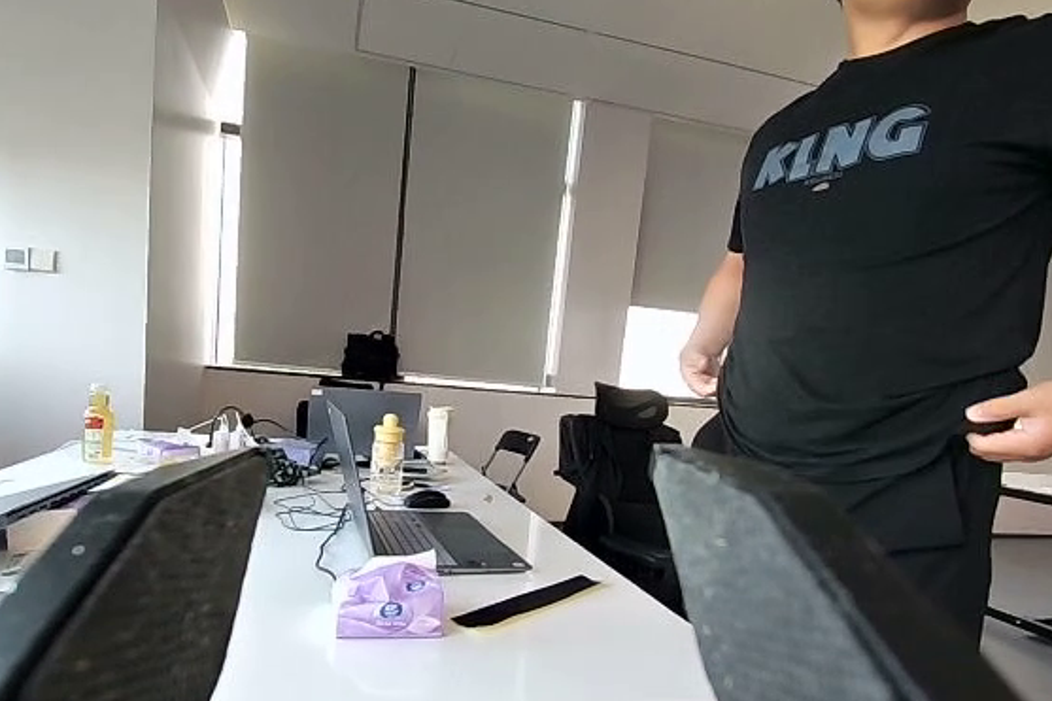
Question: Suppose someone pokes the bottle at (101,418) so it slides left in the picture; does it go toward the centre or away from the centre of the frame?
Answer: Away from the centre.

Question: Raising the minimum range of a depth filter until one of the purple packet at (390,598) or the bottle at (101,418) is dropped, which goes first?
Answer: The purple packet.

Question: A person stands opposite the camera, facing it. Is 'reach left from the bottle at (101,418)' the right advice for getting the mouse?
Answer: Yes.

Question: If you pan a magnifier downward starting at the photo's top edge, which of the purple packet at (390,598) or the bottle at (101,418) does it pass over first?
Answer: The bottle.

